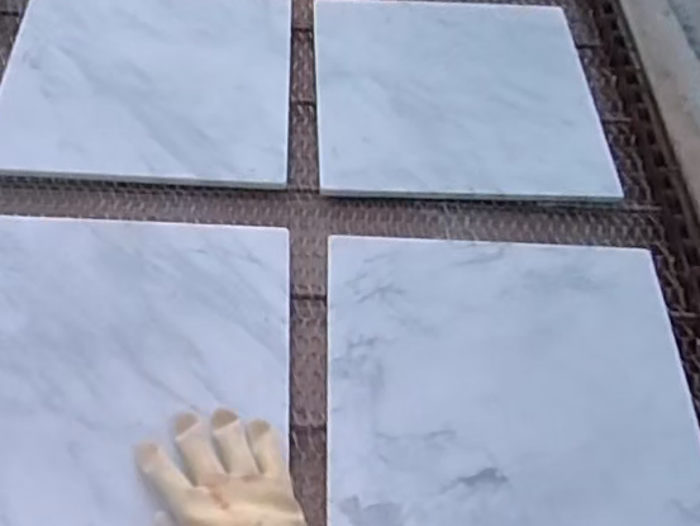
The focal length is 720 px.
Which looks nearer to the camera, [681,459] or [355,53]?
[681,459]

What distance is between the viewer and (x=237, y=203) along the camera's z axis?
0.706m

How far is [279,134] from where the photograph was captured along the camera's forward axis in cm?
74.5

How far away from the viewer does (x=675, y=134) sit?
0.822 meters

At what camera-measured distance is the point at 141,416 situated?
0.554 metres

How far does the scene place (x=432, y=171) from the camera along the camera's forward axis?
0.737m

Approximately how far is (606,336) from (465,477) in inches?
7.30

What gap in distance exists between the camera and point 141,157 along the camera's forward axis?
2.327 feet

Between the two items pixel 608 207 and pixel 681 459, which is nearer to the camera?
pixel 681 459

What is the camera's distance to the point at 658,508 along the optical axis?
1.852 ft

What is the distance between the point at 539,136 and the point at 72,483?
0.565 meters

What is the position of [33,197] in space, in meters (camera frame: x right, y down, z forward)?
(-0.304, -0.063, 0.679)

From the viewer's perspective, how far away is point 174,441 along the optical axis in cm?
54.3

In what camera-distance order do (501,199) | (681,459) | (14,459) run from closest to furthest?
1. (14,459)
2. (681,459)
3. (501,199)

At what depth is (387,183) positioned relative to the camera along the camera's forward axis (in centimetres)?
72.8

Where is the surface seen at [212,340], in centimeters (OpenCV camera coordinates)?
(-11.7, 6.5, 60.1)

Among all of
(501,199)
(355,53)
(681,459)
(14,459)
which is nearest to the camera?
(14,459)

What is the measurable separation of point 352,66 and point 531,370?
385 millimetres

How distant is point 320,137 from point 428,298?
0.216m

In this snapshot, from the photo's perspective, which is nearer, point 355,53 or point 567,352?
point 567,352

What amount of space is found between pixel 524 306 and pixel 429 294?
83 millimetres

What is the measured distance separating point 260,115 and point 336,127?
0.260ft

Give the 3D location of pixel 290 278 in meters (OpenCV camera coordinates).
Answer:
(-0.055, 0.014, 0.652)
